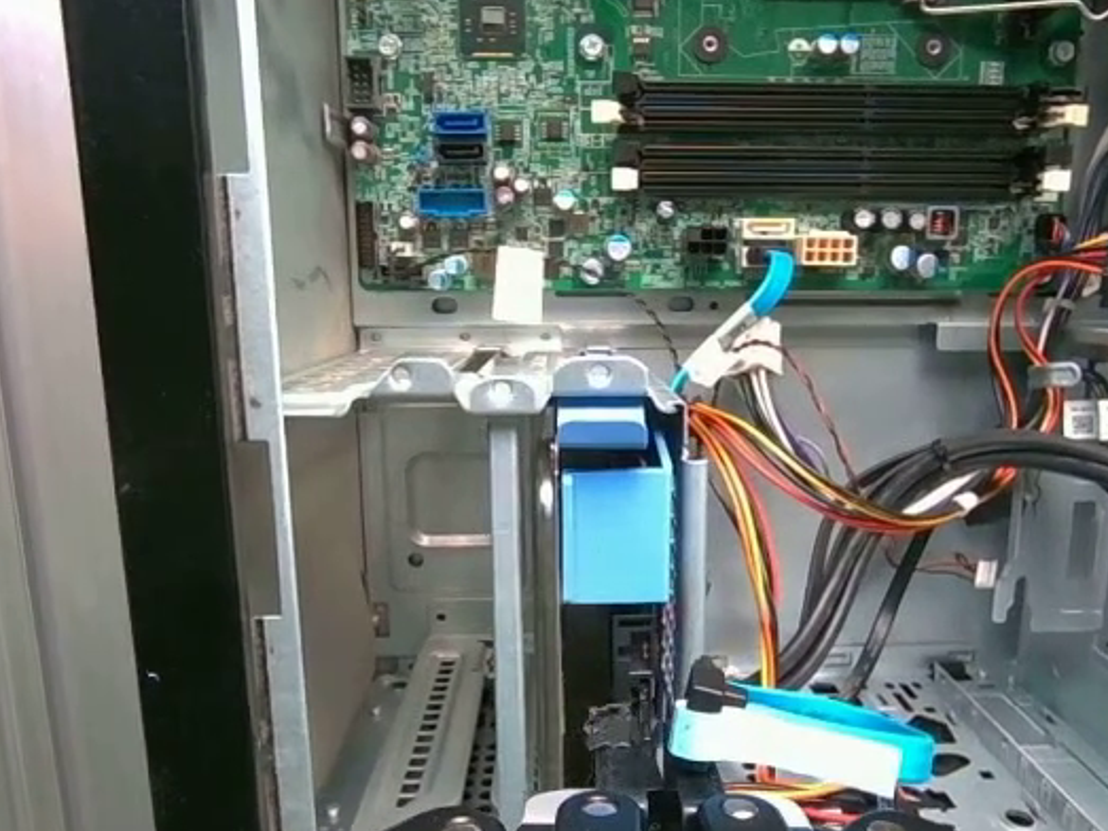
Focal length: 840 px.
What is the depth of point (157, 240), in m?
0.133
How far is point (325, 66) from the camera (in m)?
0.261
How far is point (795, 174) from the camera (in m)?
0.284
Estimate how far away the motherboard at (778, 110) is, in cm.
27.6
